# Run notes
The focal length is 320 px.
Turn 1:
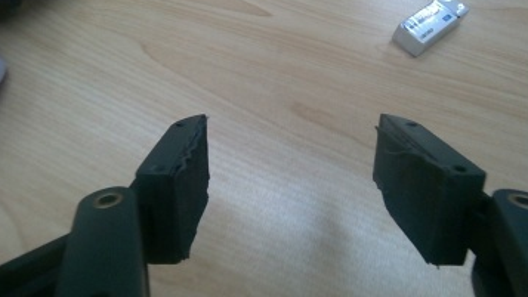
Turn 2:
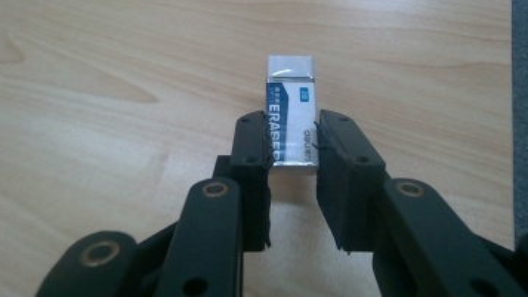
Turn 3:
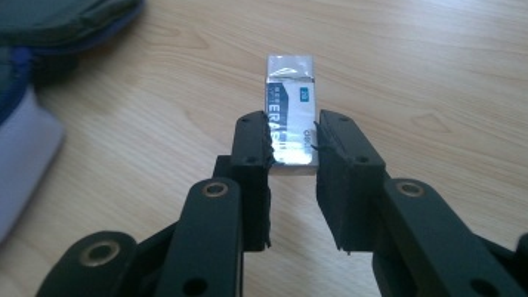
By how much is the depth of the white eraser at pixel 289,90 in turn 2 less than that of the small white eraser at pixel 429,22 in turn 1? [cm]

7.2 cm

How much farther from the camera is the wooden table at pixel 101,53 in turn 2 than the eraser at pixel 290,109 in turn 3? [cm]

4.7 cm

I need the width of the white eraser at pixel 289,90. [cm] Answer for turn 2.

1.5 cm

